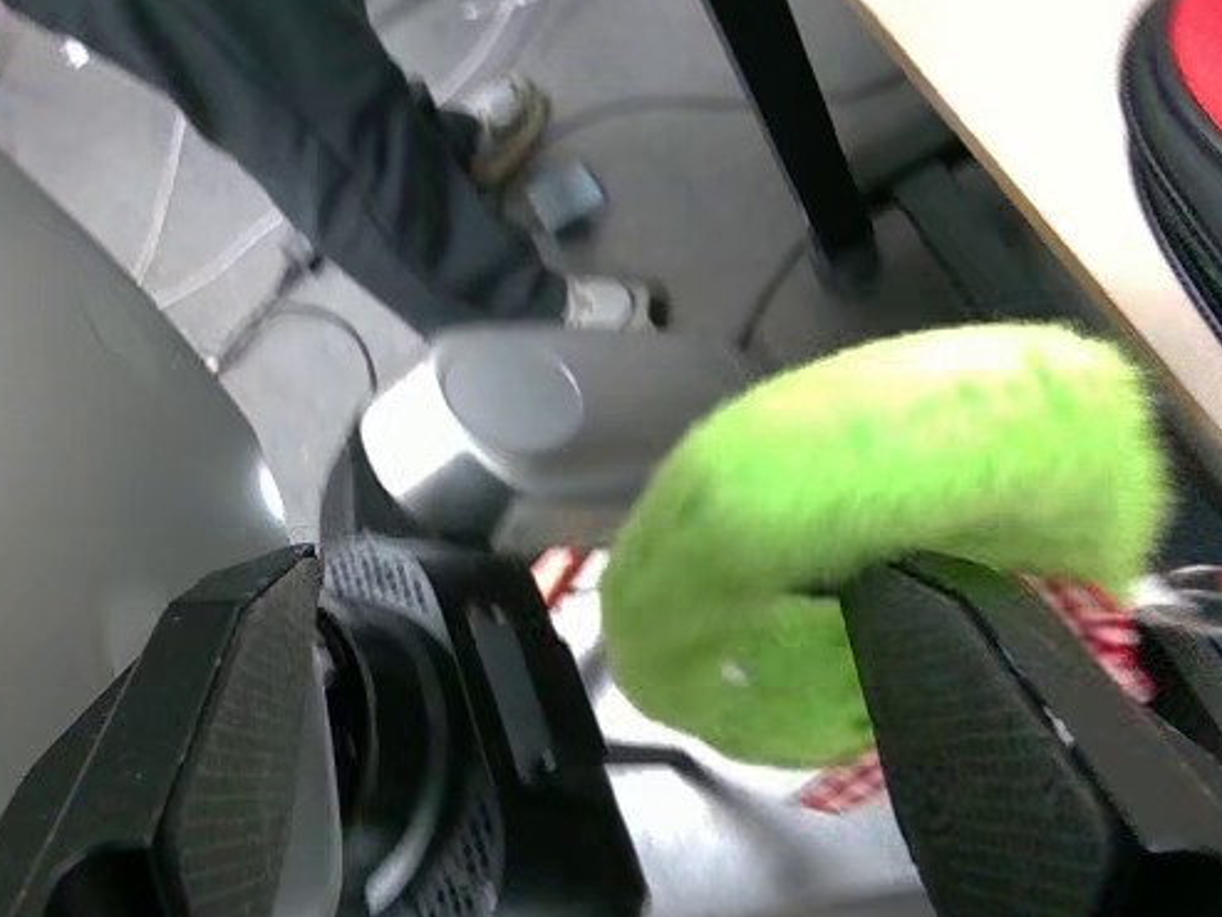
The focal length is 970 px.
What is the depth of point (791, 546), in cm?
9.6
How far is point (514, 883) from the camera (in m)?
0.258
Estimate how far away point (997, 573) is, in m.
0.084
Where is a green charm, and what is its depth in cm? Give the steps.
Position in the image: (878, 529)
Opposite edges: (618, 683), (1141, 370)
Size in the image = sqrt((1141 - 618)^2 + (683 - 370)^2) = 610 px
Real size: about 6.4 cm
Depth = focal length * real size / size in the image = 970 * 6.4 / 610 = 10.2 cm
